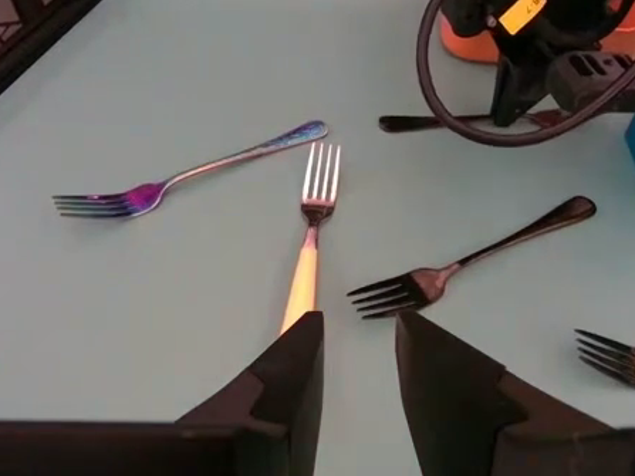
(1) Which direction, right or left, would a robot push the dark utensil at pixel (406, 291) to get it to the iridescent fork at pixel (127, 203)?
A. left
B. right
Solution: A
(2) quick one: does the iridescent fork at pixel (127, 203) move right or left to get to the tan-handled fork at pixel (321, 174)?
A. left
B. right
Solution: B
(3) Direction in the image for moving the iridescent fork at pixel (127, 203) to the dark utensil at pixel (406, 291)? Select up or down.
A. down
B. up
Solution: A
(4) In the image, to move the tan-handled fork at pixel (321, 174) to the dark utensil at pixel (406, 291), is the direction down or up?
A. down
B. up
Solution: A
